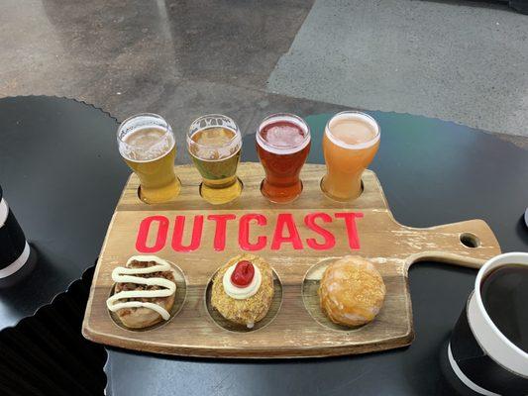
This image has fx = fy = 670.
max dimension of the wooden serving board near column 284, row 258	40.1 cm
estimated width of the beer tasting glass near column 150, row 155	5.5 cm
measured depth of the wooden serving board near column 284, row 258	65.8 cm
the beer tasting glass near column 150, row 155 depth from viewpoint	67.9 cm
the wooden board handle near column 456, row 244 est. width	4.1 cm
the beer tasting glass near column 150, row 155 major axis length	9.6 cm
